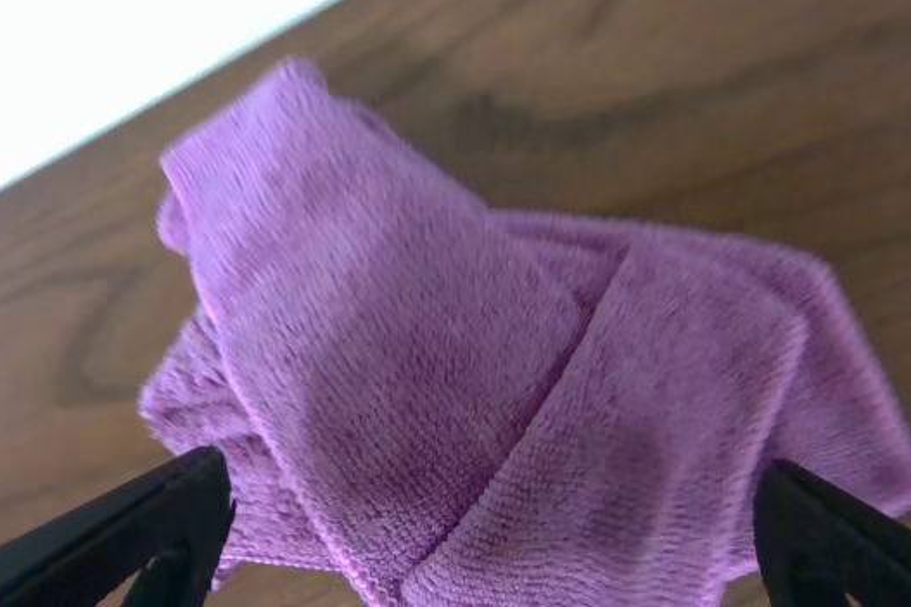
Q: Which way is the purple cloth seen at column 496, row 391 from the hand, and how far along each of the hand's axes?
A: 2 mm to the right, 1 mm up, 30 mm forward.
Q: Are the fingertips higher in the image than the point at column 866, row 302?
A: No.
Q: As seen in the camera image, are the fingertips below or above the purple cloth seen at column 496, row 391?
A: Below.
